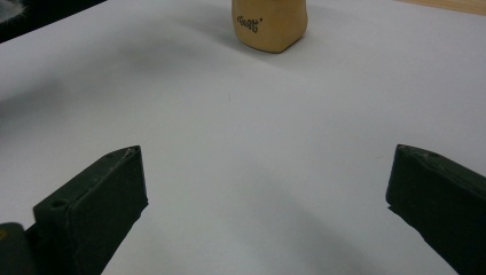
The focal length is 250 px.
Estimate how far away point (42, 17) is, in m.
0.51
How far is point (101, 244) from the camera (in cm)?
6.5
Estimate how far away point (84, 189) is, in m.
0.06
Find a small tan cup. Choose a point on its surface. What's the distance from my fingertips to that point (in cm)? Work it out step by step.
Where the fingertips would meet: pixel (262, 151), depth ≈ 11.2 cm
Small tan cup: pixel (268, 20), depth ≈ 24.6 cm
Forward = object depth - fingertip depth = 24.6 - 11.2 = 13.4 cm
Right of the fingertips ≈ 1.7 cm
Down from the fingertips ≈ -12.3 cm
Total distance = √(forward² + right² + down²) = √(13.4² + 1.7² + (-12.3)²) = 18.3 cm
